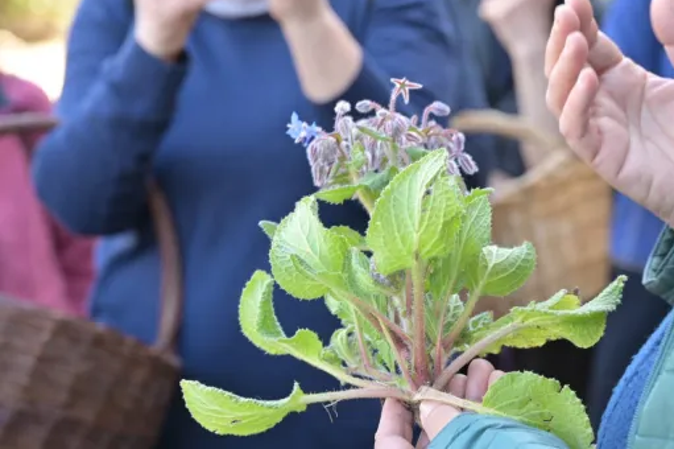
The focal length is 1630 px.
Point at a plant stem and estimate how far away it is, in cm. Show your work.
Position in the image: (420, 321)
Opposite edges: (417, 258), (424, 380)
Size in pixels = sqrt((424 - 417)**2 + (380 - 258)**2) = 122 px
Real size ~ 8.2 cm
Depth = focal length * real size / size in pixels = 1630 * 8.2 / 122 = 109.6 cm
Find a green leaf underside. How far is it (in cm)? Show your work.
Position in the image: (550, 321)
Opposite edges: (463, 340), (620, 301)
Size in pixels = sqrt((620 - 463)**2 + (340 - 301)**2) = 162 px
Real size ~ 11.0 cm
Depth = focal length * real size / size in pixels = 1630 * 11.0 / 162 = 110.7 cm
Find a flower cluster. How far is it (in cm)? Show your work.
Position in the image: (377, 139)
Opposite edges: (292, 138), (460, 132)
Size in pixels = sqrt((460 - 292)**2 + (138 - 132)**2) = 168 px
Real size ~ 11.9 cm
Depth = focal length * real size / size in pixels = 1630 * 11.9 / 168 = 115.5 cm
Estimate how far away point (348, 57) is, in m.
1.695
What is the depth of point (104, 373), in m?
1.706
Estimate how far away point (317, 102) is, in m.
1.695
